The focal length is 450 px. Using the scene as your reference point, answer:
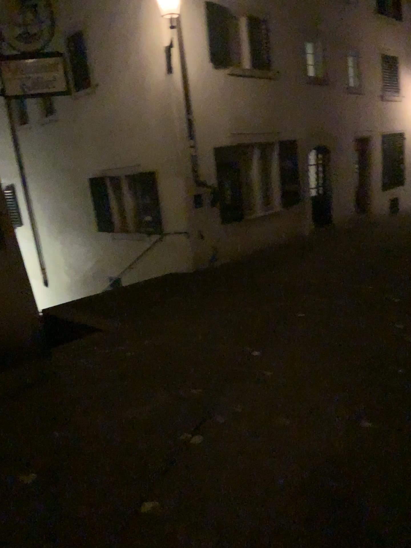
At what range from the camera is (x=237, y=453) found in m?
2.96

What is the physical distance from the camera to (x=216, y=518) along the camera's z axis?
7.73 feet

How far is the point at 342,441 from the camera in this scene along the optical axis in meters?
2.96

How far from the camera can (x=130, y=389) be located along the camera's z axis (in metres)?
4.15

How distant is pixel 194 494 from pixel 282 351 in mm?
2470

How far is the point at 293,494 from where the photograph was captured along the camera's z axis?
2.46 m

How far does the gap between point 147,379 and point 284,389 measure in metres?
1.33

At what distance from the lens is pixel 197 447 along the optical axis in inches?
122

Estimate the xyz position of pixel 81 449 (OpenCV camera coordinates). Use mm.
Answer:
(-845, 1245, 3113)

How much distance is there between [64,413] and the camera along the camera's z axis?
3693 millimetres

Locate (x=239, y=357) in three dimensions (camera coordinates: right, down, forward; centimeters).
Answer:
(37, 95, 480)

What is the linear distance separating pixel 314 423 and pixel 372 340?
6.02 feet

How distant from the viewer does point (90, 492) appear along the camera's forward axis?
264 centimetres

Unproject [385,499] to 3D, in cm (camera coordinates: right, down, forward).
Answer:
(93, 119, 234)

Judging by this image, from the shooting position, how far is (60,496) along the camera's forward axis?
2.61 meters

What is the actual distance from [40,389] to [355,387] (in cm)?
281
